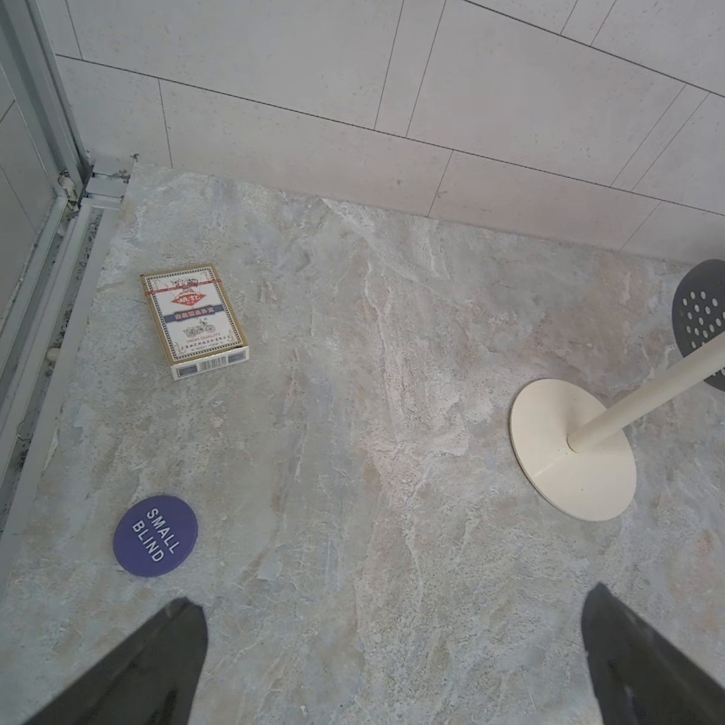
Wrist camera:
How far apart are the fingertips and the purple disc @ (157, 527)? No need to be exact. Don't use digits.

twenty-three centimetres

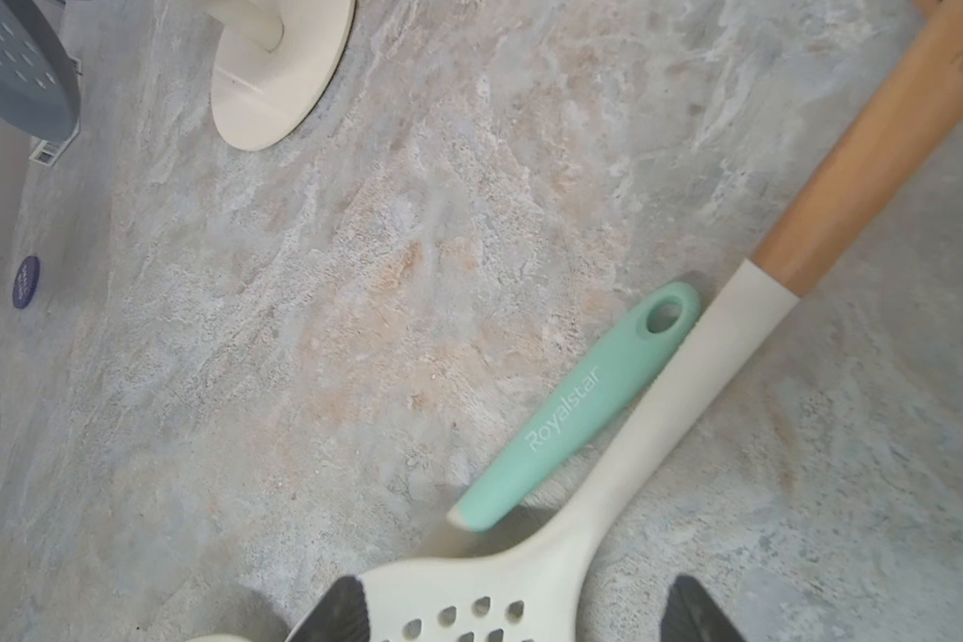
How far apart are the fingertips and the mint green handle @ (631, 352)? No need to be exact. Don't use digits.

eleven centimetres

